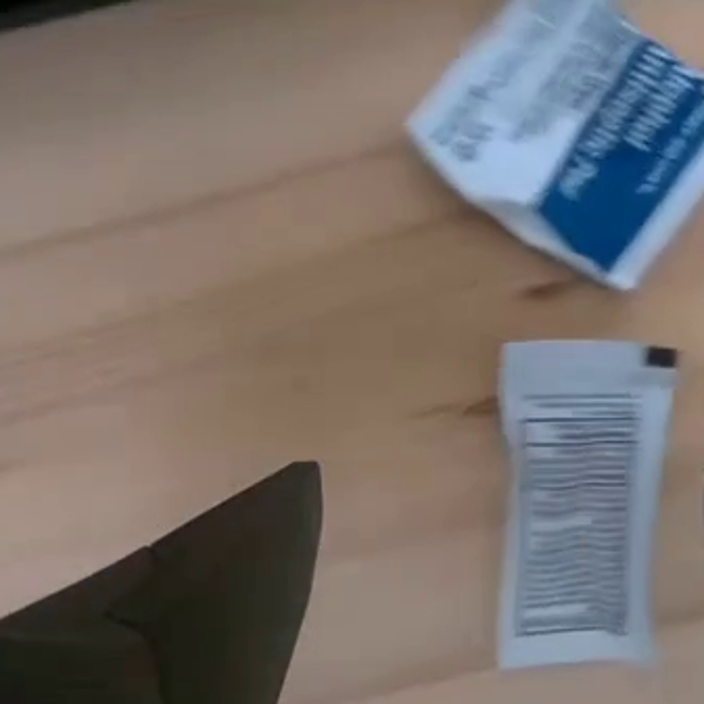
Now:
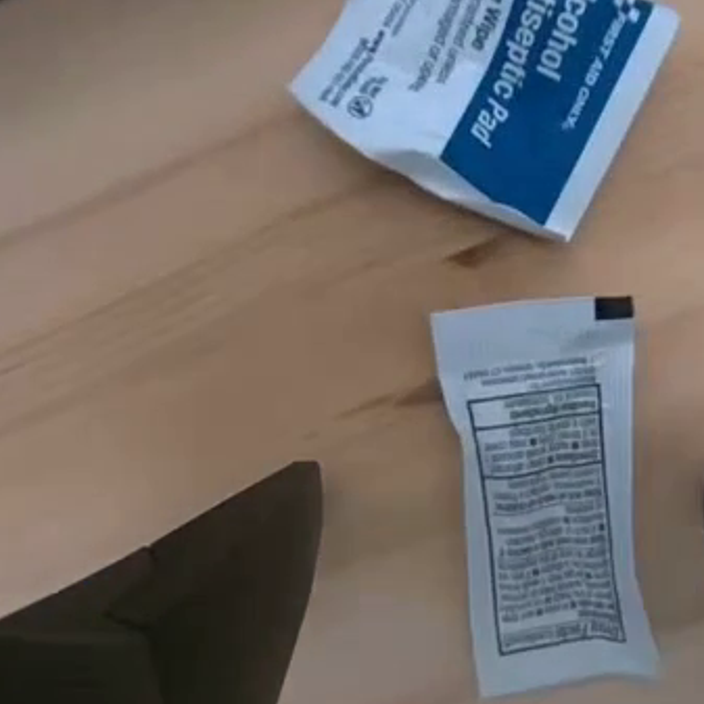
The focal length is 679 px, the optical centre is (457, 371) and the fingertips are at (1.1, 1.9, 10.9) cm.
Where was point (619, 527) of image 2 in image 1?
[636, 540]
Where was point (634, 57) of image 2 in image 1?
out of view
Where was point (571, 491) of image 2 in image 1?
[599, 506]
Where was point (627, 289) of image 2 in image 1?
[672, 341]
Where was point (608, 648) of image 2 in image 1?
[611, 638]
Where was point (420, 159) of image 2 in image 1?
[513, 207]
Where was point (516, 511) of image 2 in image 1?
[549, 517]
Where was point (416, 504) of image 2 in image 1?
[464, 501]
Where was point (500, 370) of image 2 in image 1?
[554, 396]
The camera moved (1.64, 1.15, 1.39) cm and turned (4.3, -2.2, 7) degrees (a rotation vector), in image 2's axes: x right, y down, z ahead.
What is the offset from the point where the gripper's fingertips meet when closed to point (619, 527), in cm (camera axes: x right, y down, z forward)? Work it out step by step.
In image 1: (636, 540)
Lens distortion: small
Without the rotation = (636, 540) rotated by (-4.3, 2.2, -7) degrees = (691, 572)
Parallax in x = 691 - 619 = 72 px
Pixels from centre = 691 - 457 = 234 px
Depth = (focal length * move right - pixels from centre * move ahead) / parallax = (679 * 1.64 - 234 * 1.39) / 72 = (1113.56 - 325.26) / 72 = 788.3 / 72 = 10.9 cm
Right of the camera = (x - centre x) * depth / focal length = (619 - 457) * 10.9 / 679 = 2.6 cm
Down from the camera = (y - centre y) * depth / focal length = (527 - 371) * 10.9 / 679 = 2.5 cm
Offset = (right, down, depth) - fingertips = (2.6, 2.5, 10.9) - (1.1, 1.9, 10.9) = (1.5, 0.6, 0.0) cm
Between the fingers? yes
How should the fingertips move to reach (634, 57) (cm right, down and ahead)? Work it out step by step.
In image 1: out of view, so can't triangulate
Depth by eye ≈ 10.2 cm
Right of the camera = (x - centre x) * depth / focal length = (634 - 457) * 10.2 / 679 = 2.7 cm
Down from the camera = (y - centre y) * depth / focal length = (57 - 371) * 10.2 / 679 = -4.7 cm
Offset = (right, down, depth) - fingertips = (2.7, -4.7, 10.2) - (1.1, 1.9, 10.9) = (1.6, -6.6, -0.7) cm
Between the fingers? no
